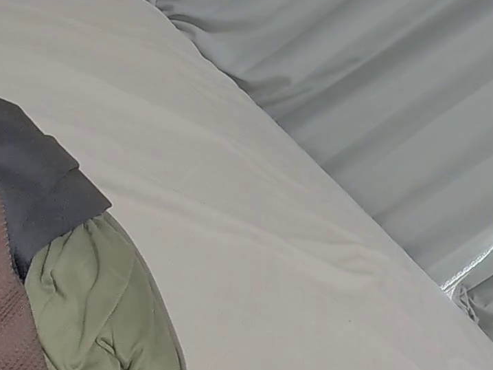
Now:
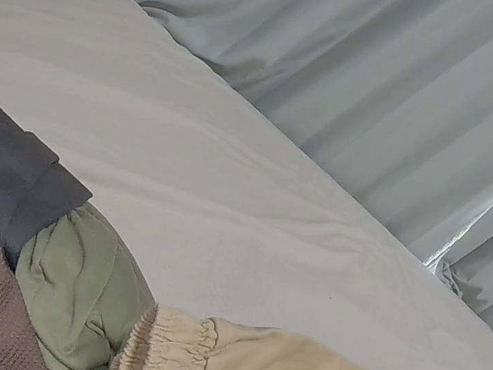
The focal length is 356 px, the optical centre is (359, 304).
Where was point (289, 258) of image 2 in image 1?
[309, 278]
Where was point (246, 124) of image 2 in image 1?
[269, 141]
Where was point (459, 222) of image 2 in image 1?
[479, 247]
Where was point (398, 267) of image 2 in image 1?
[417, 292]
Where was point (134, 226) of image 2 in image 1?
[152, 239]
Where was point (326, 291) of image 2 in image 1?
[345, 314]
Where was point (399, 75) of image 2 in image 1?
[423, 98]
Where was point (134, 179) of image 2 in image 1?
[156, 190]
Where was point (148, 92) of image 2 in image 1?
[174, 104]
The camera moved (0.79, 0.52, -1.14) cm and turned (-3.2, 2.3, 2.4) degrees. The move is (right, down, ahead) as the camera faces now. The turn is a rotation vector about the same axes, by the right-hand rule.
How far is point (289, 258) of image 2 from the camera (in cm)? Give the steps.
Same point in image 1: (309, 278)
Lens distortion: small
Corrected for the turn = (309, 278) rotated by (3.2, -2.3, -2.4) degrees = (293, 260)
Parallax in x = 293 - 289 = 4 px, too small to triangulate
Depth ~ 48.4 cm
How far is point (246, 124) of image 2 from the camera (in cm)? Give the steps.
Same point in image 1: (269, 141)
Lens distortion: too large to triangulate
Depth ~ 74.9 cm
